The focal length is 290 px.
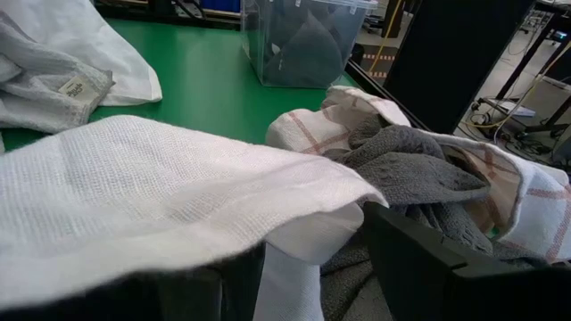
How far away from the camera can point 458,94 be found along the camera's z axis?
198.9 cm

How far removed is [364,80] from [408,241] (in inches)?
19.94

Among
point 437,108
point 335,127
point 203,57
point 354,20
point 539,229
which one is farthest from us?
point 437,108

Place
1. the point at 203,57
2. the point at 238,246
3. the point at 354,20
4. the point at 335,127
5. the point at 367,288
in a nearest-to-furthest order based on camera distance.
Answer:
the point at 238,246, the point at 367,288, the point at 335,127, the point at 354,20, the point at 203,57

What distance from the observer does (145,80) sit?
1.330 ft

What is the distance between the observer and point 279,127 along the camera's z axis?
31.1 cm

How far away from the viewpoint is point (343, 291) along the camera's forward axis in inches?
6.65

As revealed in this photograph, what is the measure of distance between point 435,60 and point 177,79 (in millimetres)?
2193

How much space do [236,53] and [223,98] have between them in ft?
0.68

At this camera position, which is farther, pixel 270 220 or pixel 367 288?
pixel 367 288

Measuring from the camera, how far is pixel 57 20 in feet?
1.16

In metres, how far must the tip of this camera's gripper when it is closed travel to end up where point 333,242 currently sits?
0.01

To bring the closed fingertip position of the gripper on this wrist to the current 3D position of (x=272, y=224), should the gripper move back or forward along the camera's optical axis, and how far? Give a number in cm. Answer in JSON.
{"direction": "back", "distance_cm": 3.8}

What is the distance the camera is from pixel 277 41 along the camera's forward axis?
44.1 cm

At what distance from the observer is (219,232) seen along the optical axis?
6.8cm

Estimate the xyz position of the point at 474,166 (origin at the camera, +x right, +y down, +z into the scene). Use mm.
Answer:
(146, 3, 224)

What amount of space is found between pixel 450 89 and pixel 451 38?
35.8 centimetres

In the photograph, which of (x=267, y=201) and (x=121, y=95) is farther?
(x=121, y=95)

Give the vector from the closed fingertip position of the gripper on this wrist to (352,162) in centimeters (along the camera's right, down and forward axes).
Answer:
(3.6, -1.8, 9.6)

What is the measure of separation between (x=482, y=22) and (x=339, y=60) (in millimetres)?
1921

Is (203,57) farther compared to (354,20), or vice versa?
(203,57)

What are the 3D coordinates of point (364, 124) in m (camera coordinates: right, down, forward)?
(0.077, -0.037, 0.287)

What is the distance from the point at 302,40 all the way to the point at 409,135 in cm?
29.7

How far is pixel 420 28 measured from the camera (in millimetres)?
2240

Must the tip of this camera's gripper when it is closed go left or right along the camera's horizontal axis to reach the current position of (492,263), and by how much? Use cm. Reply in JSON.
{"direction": "right", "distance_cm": 3.3}

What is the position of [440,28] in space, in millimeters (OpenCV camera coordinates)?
(1118, -980, 2090)

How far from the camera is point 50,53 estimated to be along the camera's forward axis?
335 millimetres
